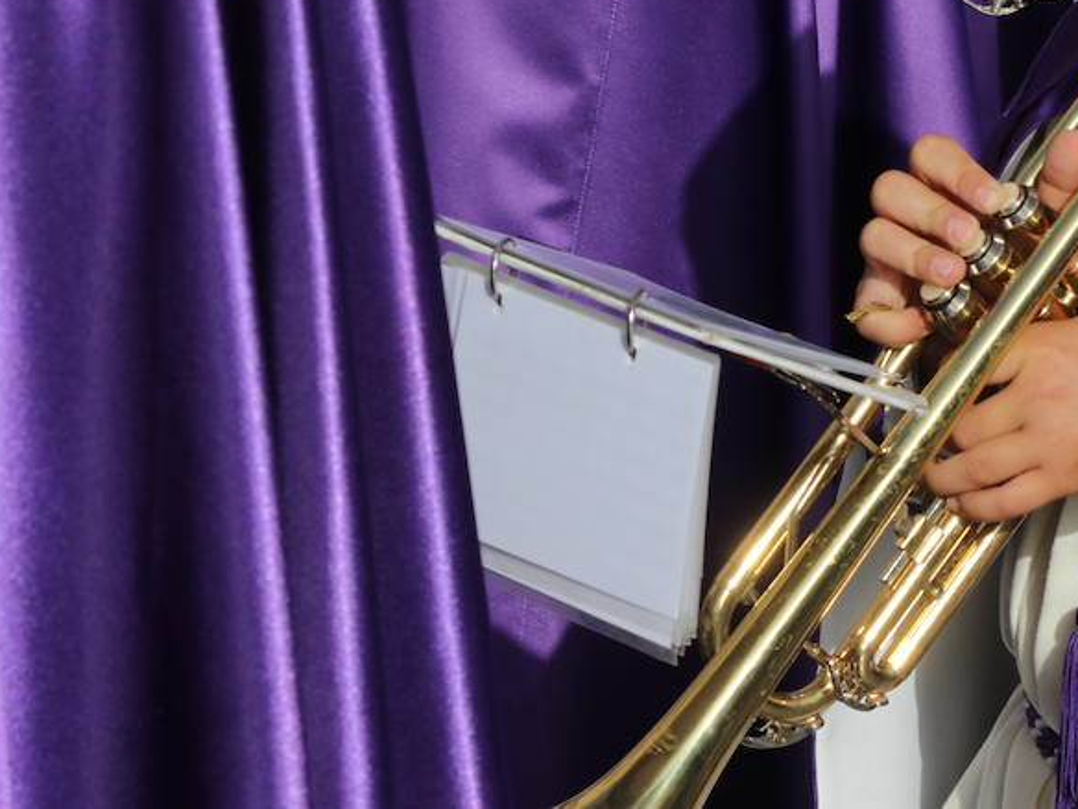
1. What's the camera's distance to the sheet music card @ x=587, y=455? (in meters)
Approximately 1.81m.
